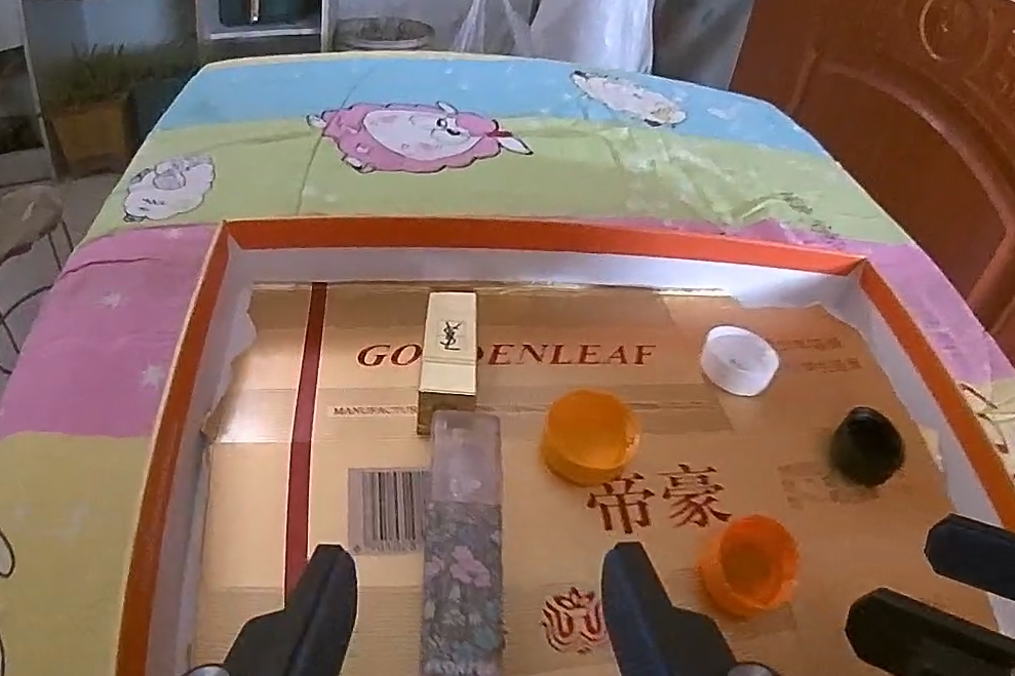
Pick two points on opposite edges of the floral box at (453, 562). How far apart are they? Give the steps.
Real size ~ 2.0 cm
Opposite edges: (423, 562), (502, 564)
Size in the image = sqrt((502 - 423)**2 + (564 - 562)**2) = 79 px
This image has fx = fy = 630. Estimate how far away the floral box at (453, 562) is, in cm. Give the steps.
Distance = focal length * real size / size in the image = 630 * 2.0 / 79 = 15.9 cm
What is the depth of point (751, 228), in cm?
33.6
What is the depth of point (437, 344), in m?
0.206
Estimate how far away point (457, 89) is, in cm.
42.6
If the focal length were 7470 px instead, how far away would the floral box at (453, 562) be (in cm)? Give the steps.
Distance = focal length * real size / size in the image = 7470 * 2.0 / 79 = 189.1 cm
